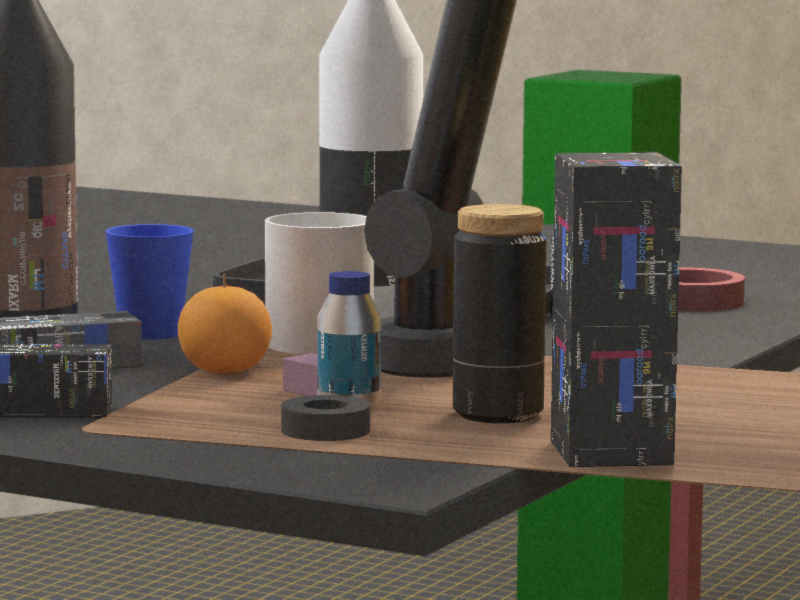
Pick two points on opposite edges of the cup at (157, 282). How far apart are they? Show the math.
Real span: about 6.1 cm
Edge pixels: (113, 282), (186, 282)
Span in pixels = 186 - 113 = 73 px
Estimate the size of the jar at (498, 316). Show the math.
Real span: about 15.6 cm
Edge pixels: (497, 423), (501, 204)
Span in pixels = sqrt((501 - 497)^2 + (423 - 204)^2) = 219 px
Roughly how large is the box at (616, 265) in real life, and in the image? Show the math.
Real span: about 20.8 cm
Edge pixels: (613, 465), (618, 153)
Span in pixels = sqrt((618 - 613)^2 + (465 - 153)^2) = 312 px
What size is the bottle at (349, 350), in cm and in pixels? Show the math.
Real span: about 9.0 cm
Edge pixels: (349, 271), (349, 395)
Span in pixels = 395 - 271 = 124 px
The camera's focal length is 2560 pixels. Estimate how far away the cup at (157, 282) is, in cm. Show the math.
Depth = focal length * real span / span in pixels = 2560 * 6.1 / 73 = 213.9 cm
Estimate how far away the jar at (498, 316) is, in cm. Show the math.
Depth = focal length * real span / span in pixels = 2560 * 15.6 / 219 = 182.4 cm
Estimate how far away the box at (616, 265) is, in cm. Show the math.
Depth = focal length * real span / span in pixels = 2560 * 20.8 / 312 = 170.7 cm
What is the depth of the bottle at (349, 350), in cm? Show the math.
Depth = focal length * real span / span in pixels = 2560 * 9.0 / 124 = 185.8 cm
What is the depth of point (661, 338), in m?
1.690
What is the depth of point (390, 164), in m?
2.151
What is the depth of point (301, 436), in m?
1.775
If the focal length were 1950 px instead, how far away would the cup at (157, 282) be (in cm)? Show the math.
Depth = focal length * real span / span in pixels = 1950 * 6.1 / 73 = 162.9 cm
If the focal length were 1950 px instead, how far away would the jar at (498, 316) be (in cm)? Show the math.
Depth = focal length * real span / span in pixels = 1950 * 15.6 / 219 = 138.9 cm
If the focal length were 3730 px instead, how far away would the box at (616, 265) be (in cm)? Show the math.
Depth = focal length * real span / span in pixels = 3730 * 20.8 / 312 = 248.7 cm
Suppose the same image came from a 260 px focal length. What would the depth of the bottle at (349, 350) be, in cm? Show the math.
Depth = focal length * real span / span in pixels = 260 * 9.0 / 124 = 18.9 cm
